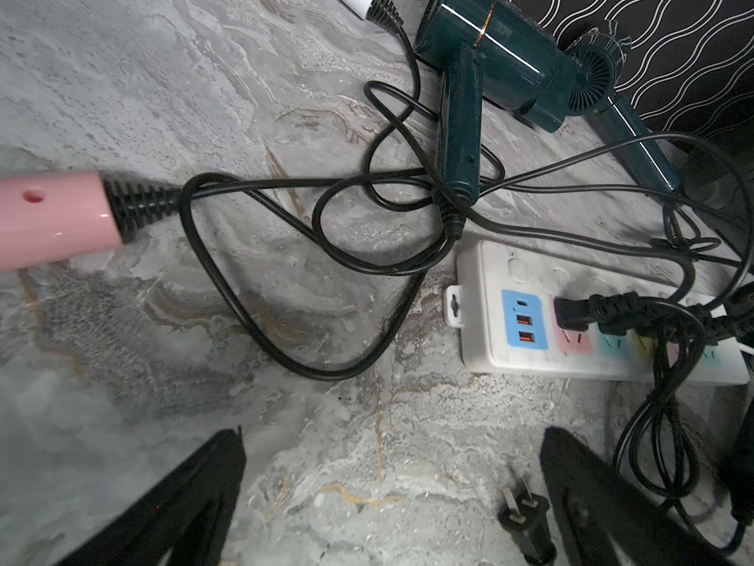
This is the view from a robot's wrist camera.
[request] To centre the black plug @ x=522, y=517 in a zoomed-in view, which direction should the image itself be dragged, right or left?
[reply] left
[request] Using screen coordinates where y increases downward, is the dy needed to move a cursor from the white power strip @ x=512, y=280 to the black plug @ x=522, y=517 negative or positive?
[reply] positive
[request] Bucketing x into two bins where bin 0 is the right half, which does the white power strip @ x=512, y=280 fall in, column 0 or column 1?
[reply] column 0
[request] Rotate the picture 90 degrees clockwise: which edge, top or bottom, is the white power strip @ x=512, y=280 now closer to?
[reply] bottom
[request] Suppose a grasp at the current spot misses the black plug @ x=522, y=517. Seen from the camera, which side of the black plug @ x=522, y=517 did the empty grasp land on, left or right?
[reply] left
